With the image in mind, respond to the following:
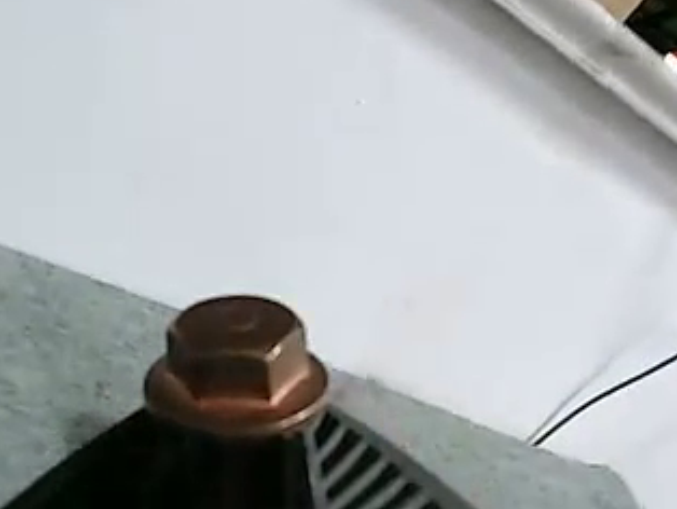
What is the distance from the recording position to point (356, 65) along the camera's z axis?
511 millimetres

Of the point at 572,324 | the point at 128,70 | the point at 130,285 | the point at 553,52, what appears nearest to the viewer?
the point at 128,70

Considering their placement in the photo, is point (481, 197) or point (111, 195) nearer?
point (111, 195)

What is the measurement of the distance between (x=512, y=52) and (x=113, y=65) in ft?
0.74

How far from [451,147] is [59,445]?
0.30m

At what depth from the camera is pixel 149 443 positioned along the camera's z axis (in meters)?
0.11

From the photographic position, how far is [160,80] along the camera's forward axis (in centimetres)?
46.8

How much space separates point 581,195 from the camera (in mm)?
633

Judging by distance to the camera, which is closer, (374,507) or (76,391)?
(374,507)

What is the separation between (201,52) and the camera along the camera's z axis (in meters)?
0.47

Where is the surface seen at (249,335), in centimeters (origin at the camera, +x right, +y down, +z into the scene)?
(-1.0, 0.9, 10.9)

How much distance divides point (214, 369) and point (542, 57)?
1.608 feet

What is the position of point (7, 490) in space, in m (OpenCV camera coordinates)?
(-0.115, 0.082, 0.328)

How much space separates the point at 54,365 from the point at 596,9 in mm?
351

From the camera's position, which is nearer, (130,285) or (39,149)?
(39,149)

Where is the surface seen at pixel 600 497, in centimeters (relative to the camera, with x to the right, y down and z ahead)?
(19.8, 18.4, 75.2)

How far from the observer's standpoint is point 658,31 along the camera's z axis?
2.285 feet

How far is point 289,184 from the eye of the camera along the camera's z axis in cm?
53.2

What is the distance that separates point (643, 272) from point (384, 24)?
0.986 feet

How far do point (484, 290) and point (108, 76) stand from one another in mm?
296

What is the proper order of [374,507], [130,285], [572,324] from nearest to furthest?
[374,507] < [130,285] < [572,324]

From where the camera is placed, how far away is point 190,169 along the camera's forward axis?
50.1 cm

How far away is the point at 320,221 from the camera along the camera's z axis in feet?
1.82
